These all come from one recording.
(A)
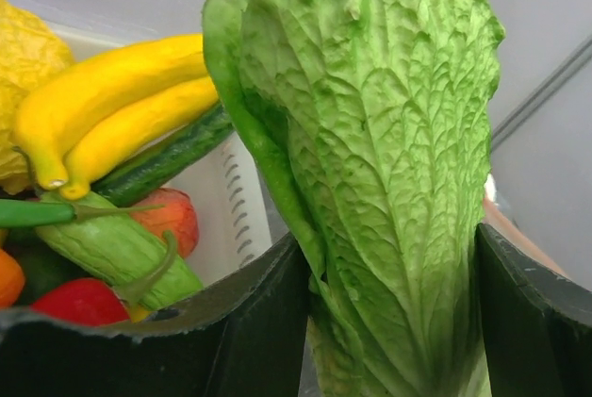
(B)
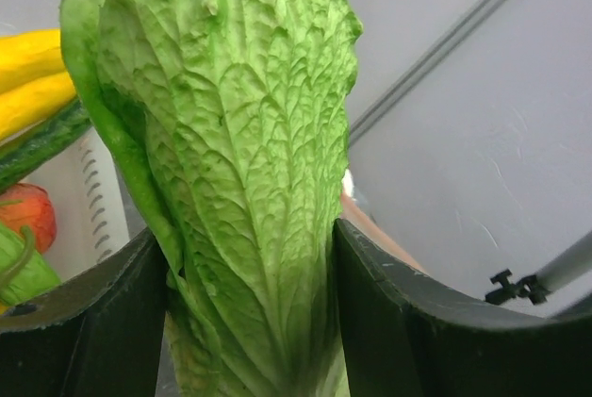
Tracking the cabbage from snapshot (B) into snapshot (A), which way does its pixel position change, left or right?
right
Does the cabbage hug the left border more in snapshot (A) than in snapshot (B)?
no
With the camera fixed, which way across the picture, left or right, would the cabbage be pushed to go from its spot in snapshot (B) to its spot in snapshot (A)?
right
